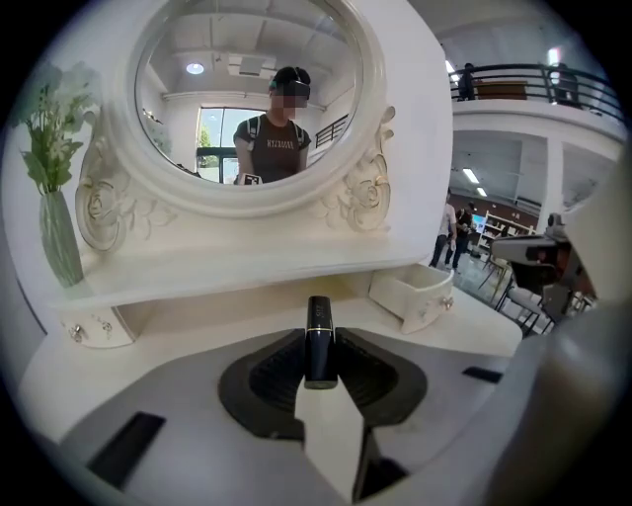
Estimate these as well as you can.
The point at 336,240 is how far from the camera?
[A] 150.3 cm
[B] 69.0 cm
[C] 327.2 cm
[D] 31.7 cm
D

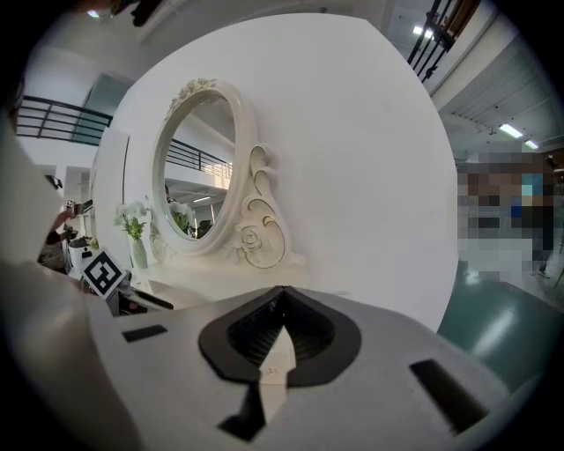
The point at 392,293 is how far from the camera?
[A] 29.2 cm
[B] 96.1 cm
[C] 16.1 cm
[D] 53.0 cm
A

